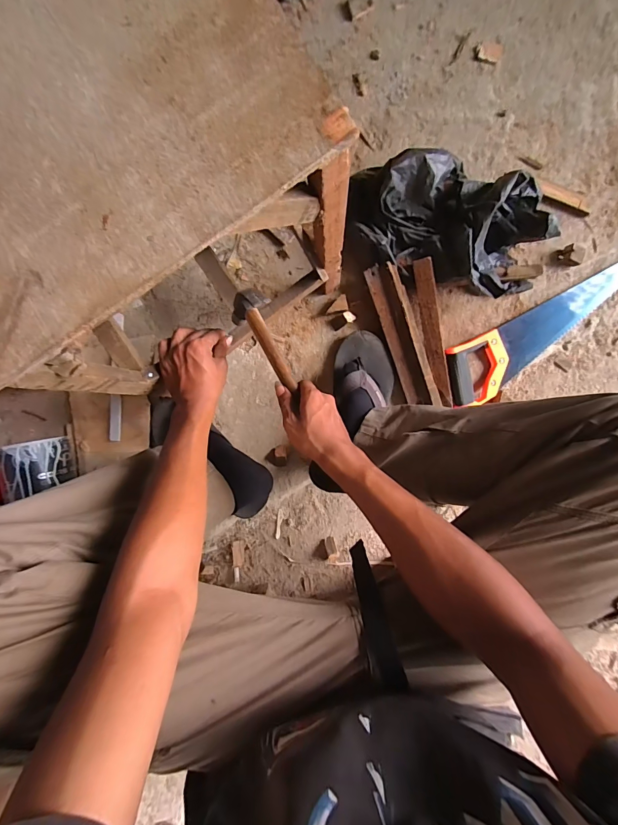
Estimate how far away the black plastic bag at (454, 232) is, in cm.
61.7
